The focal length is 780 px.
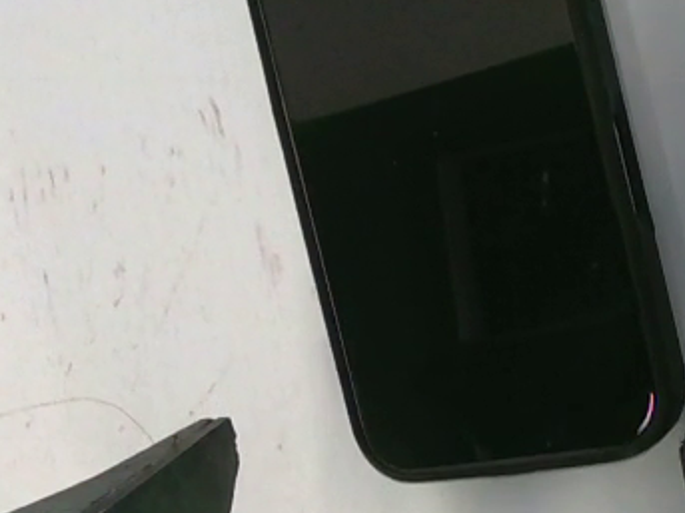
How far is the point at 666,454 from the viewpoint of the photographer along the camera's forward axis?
14.5 centimetres

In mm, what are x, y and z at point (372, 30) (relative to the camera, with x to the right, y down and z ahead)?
(7, -47, 171)

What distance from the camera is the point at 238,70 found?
8.20 inches

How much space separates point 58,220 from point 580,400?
17.7cm

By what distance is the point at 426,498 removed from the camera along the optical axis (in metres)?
0.180

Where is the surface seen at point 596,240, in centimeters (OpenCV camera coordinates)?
(4.8, -0.3, 14.3)

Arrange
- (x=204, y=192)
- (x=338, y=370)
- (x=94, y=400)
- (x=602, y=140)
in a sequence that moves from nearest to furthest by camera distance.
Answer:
(x=602, y=140)
(x=338, y=370)
(x=204, y=192)
(x=94, y=400)

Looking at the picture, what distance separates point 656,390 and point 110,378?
0.169m

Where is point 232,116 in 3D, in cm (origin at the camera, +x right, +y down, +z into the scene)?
(-2.7, -3.5, 21.1)

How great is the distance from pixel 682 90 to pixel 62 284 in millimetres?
193

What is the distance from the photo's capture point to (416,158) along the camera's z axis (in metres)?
0.166

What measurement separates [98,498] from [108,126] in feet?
0.506

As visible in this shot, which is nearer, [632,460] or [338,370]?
[632,460]

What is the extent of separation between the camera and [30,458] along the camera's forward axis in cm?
27.7

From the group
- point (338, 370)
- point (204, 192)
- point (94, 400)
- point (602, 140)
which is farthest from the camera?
point (94, 400)

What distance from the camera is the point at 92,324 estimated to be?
25.1 centimetres

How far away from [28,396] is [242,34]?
5.74 inches

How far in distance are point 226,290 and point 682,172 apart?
0.122 m

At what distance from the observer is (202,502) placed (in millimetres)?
132

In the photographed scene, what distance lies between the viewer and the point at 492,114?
0.508 ft

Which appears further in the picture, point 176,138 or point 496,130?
point 176,138

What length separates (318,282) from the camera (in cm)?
18.5

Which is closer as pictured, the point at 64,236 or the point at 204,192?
the point at 204,192
